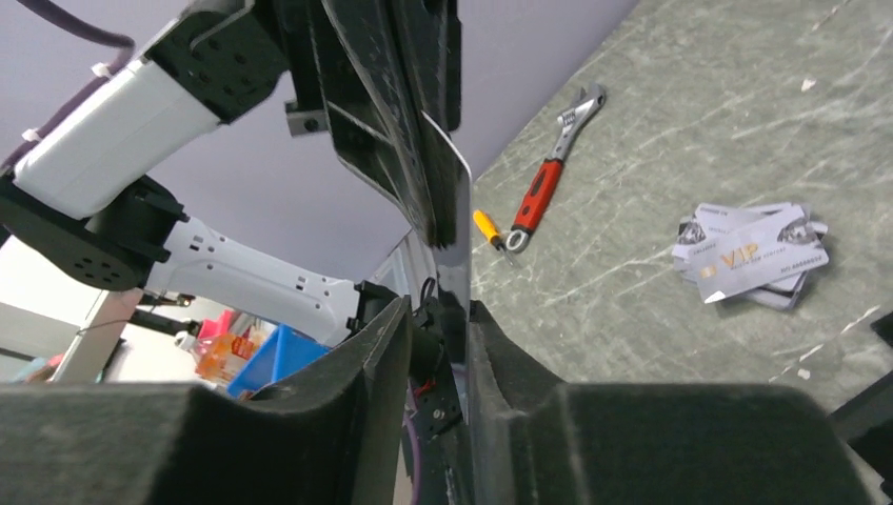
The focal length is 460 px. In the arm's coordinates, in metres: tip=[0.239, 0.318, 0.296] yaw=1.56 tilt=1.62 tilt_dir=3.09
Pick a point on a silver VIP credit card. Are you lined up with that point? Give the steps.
Silver VIP credit card: pixel (770, 249)
Going straight down, the gripper lands at: (759, 494)
Error right in the image ≈ 0.080 m
Error up in the image ≈ 0.148 m
Image right, in the arm's axes = (cos(yaw), sin(yaw)) = (cos(1.56), sin(1.56)) = (0.011, 1.000)
Image up, in the arm's axes = (-sin(yaw), cos(yaw)) = (-1.000, 0.011)
Move = error right × image right + error up × image up = 0.080 × (0.011, 1.000) + 0.148 × (-1.000, 0.011) = (-0.147, 0.082) m
New position = tip + move = (0.239, 0.318) + (-0.147, 0.082) = (0.092, 0.400) m
Distance to move = √((-0.147)² + 0.082²) = 0.168 m
Lined up (within 0.02 m)? 0.168 ≥ 0.02, so no
